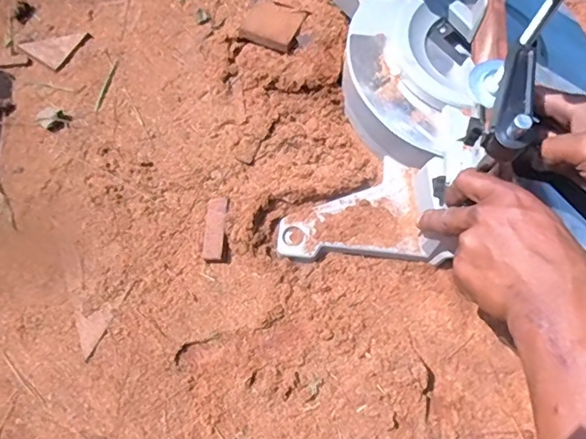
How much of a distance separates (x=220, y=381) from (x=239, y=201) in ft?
0.579

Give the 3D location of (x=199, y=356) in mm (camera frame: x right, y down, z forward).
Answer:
(-90, 130, 473)

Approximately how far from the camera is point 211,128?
56.0cm

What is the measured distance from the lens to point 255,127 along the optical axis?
1.792 feet

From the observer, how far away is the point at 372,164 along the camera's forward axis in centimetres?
54.1

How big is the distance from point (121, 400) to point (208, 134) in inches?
11.35

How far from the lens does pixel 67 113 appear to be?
56.7 cm

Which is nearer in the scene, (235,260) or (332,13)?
(235,260)

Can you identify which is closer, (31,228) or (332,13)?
(31,228)

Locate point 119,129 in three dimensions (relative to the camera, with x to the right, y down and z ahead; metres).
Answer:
(-0.195, -0.101, 0.557)

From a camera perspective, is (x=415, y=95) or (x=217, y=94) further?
(x=217, y=94)

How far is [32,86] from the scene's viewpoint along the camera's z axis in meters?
0.582

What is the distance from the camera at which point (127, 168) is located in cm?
53.4

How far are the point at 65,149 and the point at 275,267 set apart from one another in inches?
10.65

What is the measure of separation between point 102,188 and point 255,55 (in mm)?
231

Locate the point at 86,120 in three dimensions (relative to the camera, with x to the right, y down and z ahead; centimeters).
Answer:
(-23.4, -11.2, 56.4)

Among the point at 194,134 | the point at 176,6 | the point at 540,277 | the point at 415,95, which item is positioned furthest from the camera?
the point at 176,6

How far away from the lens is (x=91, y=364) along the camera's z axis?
470 millimetres

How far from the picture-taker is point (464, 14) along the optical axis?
0.510 meters

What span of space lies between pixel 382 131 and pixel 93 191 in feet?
1.013

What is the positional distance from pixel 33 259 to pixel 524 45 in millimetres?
490

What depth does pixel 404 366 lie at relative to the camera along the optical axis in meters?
0.449

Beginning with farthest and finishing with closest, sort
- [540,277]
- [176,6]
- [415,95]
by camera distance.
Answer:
[176,6]
[415,95]
[540,277]
